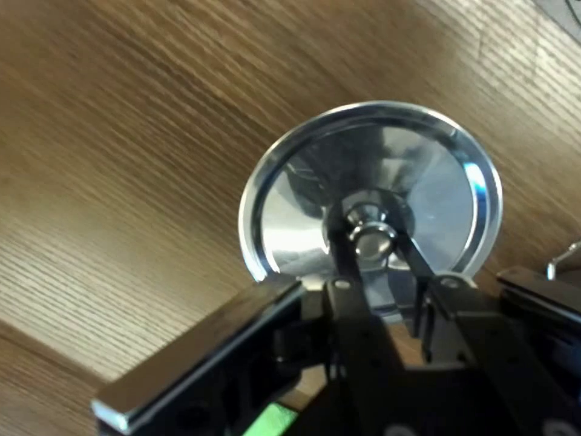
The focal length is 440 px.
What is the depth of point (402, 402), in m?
0.075
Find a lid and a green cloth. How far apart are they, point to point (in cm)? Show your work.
Lid: at (377, 150), depth ≈ 16.5 cm
Green cloth: at (280, 418), depth ≈ 25.9 cm
Offset in the image plane ≈ 14.7 cm
Depth offset = 25.9 − 16.5 = 9.4 cm
Distance = √(offset in the image plane² + depth offset²) = √(14.7² + 9.4²) = 17.4 cm
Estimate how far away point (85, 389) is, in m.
0.266
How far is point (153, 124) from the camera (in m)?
0.207
